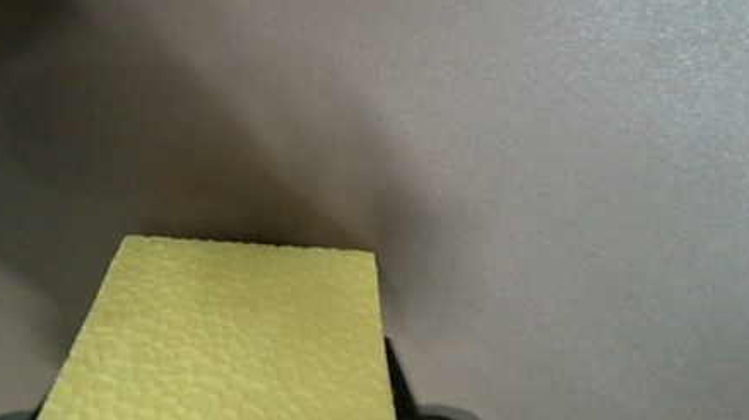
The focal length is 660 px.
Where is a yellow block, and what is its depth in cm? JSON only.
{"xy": [221, 393], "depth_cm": 11.4}
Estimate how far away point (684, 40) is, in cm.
12.7
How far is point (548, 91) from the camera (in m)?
0.135
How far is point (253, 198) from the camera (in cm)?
15.5
